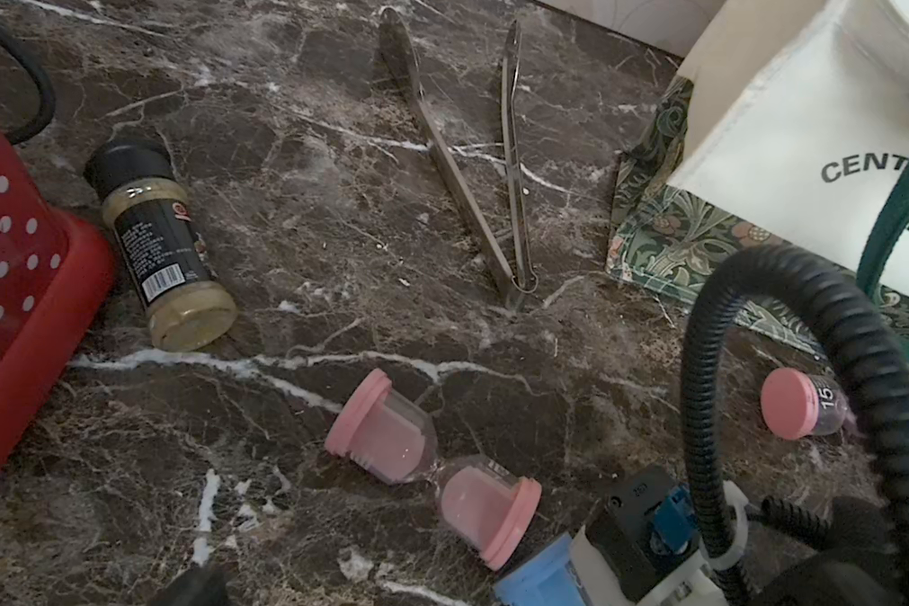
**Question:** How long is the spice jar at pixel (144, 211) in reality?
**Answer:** 0.113 metres.

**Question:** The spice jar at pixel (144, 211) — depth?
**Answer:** 0.304 metres.

